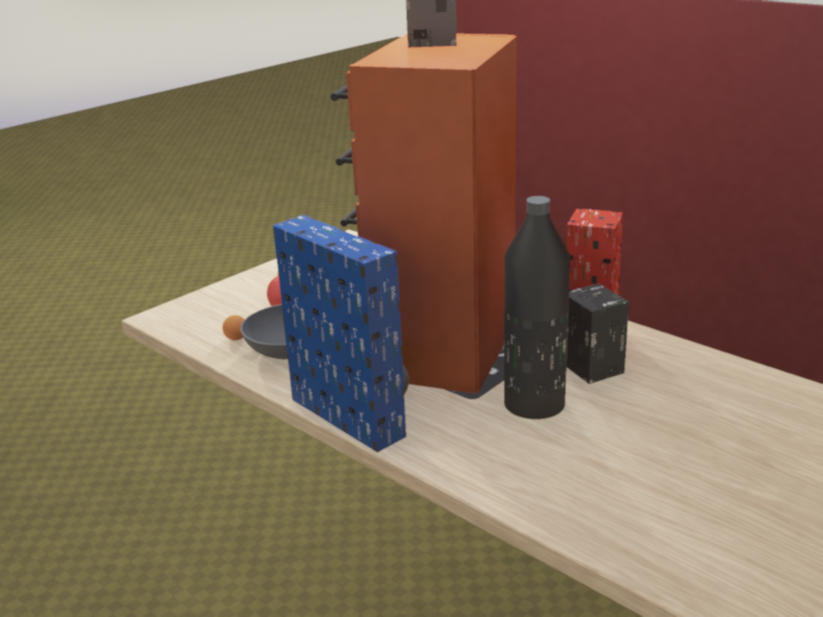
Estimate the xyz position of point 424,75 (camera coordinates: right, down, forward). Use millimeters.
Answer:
(17, -299, 1232)

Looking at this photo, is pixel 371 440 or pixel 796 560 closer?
pixel 796 560

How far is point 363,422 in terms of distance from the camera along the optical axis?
1.292m

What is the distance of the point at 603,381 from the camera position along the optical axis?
4.708 feet

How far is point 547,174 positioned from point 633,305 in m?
0.332

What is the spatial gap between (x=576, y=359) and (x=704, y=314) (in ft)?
1.833

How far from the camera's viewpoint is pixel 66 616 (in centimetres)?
197.8

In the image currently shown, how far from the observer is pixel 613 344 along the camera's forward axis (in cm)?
141.9

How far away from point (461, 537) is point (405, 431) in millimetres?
909

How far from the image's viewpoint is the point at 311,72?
260.13 inches

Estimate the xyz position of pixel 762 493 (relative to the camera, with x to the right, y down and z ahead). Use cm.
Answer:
(43.3, 22.8, 118.1)

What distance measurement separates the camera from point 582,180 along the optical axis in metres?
1.983

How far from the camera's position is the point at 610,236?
143.9 cm

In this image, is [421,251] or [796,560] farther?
[421,251]

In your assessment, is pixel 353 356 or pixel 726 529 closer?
pixel 726 529

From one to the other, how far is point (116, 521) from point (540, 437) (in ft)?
4.344

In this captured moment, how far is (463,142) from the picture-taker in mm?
1254

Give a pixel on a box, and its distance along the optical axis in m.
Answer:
(342, 329), 1.255 m
